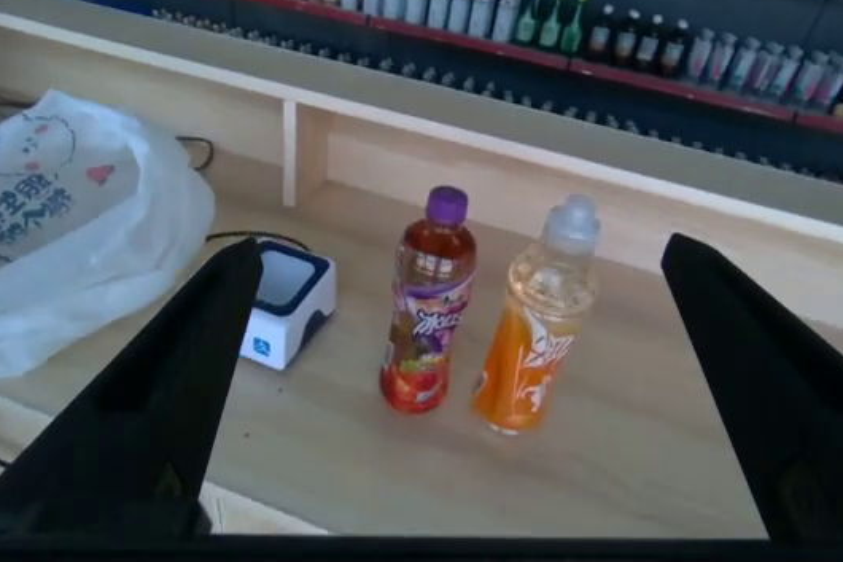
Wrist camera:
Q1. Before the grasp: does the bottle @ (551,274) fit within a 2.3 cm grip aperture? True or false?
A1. false

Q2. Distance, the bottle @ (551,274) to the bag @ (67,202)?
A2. about 58.9 cm

